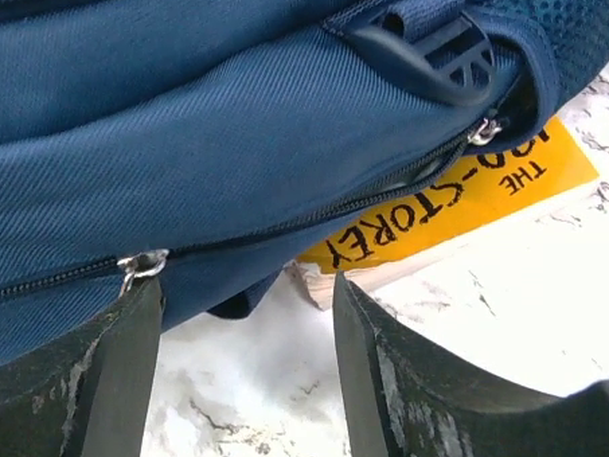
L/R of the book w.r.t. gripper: right
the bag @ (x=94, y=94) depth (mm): 116
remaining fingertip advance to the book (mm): 73
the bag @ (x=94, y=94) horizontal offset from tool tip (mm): 32 to the left
